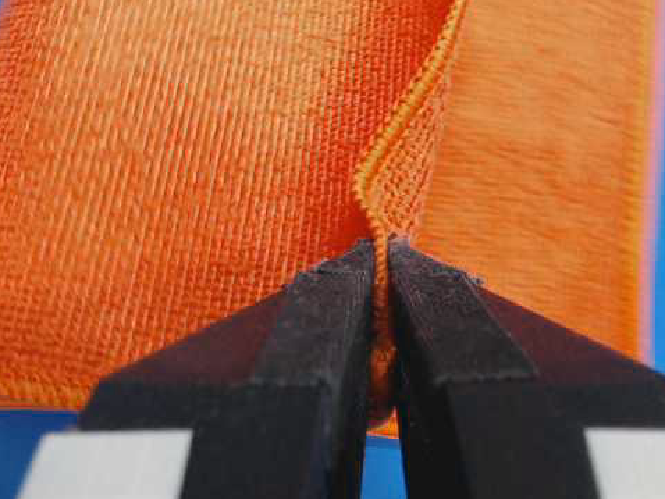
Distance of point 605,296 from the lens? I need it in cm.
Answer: 20.8 cm.
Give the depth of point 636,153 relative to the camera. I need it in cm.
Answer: 22.0 cm.
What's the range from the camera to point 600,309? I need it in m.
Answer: 0.207 m.
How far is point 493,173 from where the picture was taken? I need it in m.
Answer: 0.211 m.
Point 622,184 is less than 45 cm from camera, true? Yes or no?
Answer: Yes.
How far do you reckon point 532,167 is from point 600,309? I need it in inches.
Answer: 1.5 in.
